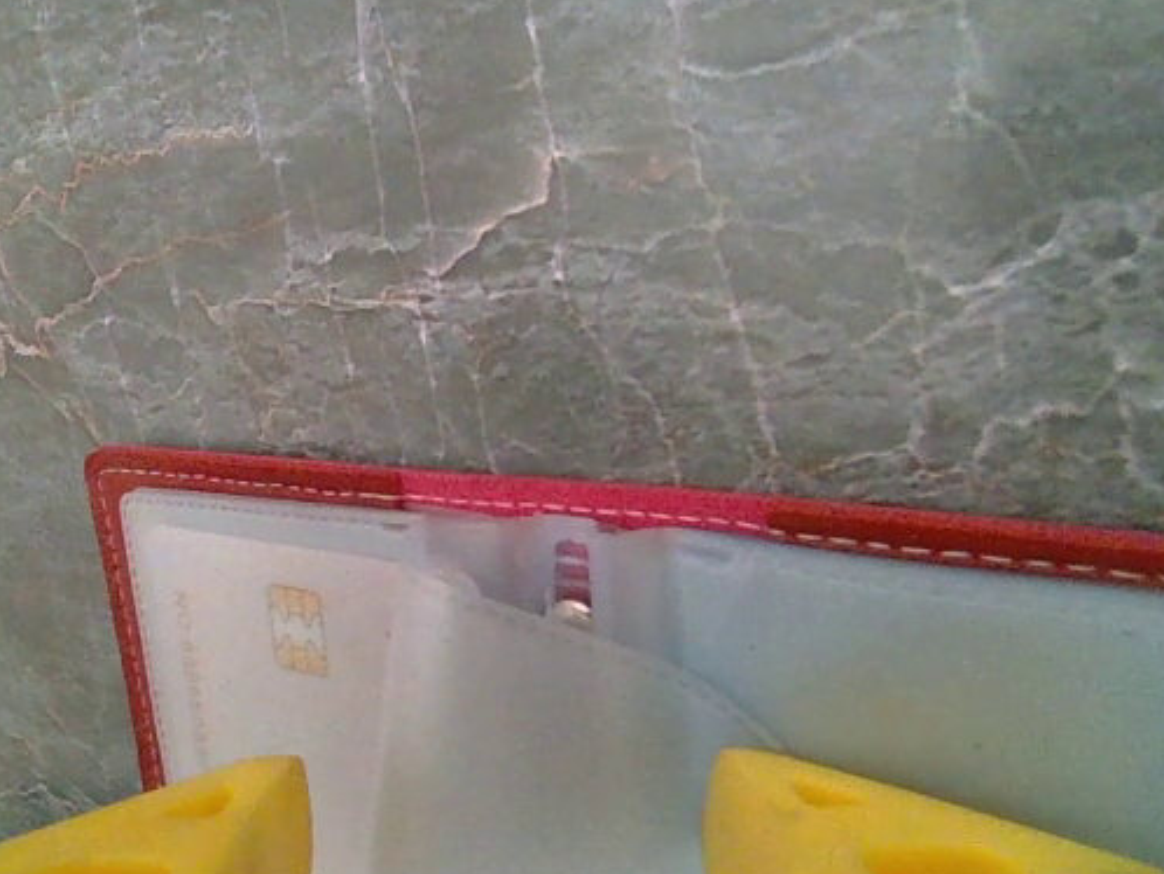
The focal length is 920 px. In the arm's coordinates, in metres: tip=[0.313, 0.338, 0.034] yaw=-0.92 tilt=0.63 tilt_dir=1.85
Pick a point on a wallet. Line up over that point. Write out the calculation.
Wallet: at (508, 667)
Going straight down, the gripper lands at: (532, 771)
Offset right in the picture ≈ -0.004 m
Offset up in the picture ≈ 0.012 m
Picture right, in the arm's axes = (cos(yaw), sin(yaw)) = (cos(-0.92), sin(-0.92)) = (0.606, -0.796)
Picture up, in the arm's axes = (-sin(yaw), cos(yaw)) = (0.796, 0.606)
Move = offset right * picture right + offset up * picture up = -0.004 * (0.606, -0.796) + 0.012 * (0.796, 0.606) = (0.007, 0.010) m
Goal = tip + move = (0.313, 0.338) + (0.007, 0.010) = (0.320, 0.348) m
Length of the move = sqrt(0.007^2 + 0.010^2) = 0.012 m
Lined up to begin with (within 0.02 m)? 0.012 < 0.02, so yes
